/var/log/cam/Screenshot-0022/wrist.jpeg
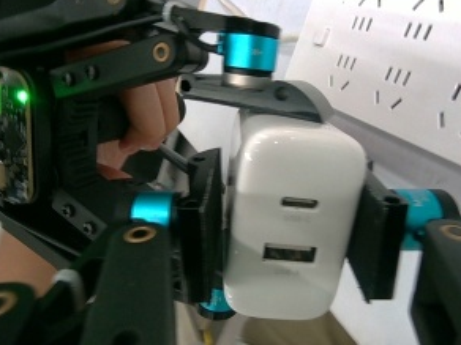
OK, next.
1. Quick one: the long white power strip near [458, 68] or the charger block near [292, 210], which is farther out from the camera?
long white power strip
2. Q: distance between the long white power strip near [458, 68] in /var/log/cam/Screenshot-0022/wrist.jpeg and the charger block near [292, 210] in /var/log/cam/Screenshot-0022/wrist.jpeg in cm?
14.7
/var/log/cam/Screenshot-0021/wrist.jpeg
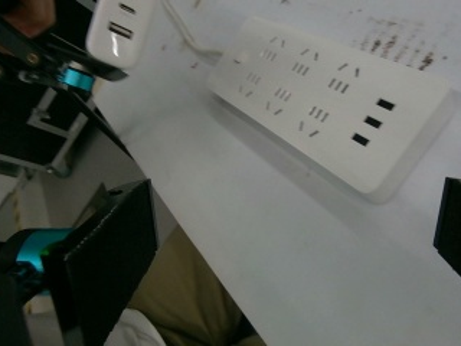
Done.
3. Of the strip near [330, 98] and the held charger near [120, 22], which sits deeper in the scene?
strip
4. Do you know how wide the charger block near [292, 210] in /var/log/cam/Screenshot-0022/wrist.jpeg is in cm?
2.4
